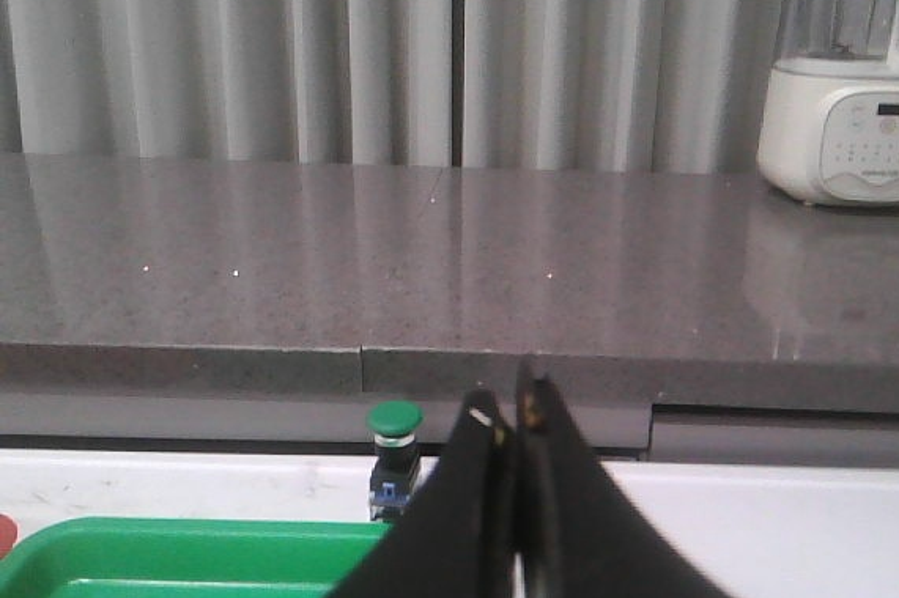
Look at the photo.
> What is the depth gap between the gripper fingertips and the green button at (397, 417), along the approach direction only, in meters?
Approximately 0.363 m.
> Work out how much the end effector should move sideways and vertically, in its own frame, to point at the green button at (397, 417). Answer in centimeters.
Left: 7.6 cm, then down: 23.8 cm.
